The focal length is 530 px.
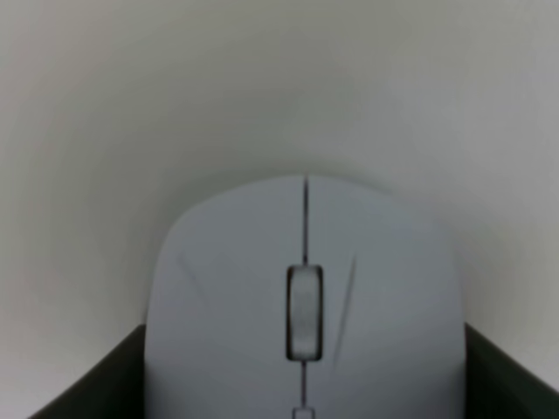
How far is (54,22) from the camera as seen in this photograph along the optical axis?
0.09 m

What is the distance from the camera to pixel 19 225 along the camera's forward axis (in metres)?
0.10

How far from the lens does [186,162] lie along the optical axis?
0.09 metres

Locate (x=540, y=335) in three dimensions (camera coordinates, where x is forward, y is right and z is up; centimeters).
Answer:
(10.5, 5.1, -2.5)

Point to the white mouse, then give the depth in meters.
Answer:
(304, 287), 0.088 meters

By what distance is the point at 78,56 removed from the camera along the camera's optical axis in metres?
0.09

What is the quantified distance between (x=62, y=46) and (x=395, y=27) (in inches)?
2.14

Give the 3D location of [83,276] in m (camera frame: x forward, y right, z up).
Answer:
(0.102, -0.037, -0.013)

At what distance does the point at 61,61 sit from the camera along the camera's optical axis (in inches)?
3.49

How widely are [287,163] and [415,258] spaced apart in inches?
1.07

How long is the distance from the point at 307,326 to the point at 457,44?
52mm

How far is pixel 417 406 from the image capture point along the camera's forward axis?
0.286ft

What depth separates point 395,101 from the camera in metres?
0.09

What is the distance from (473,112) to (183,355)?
64 mm

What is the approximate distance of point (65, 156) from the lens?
0.309ft
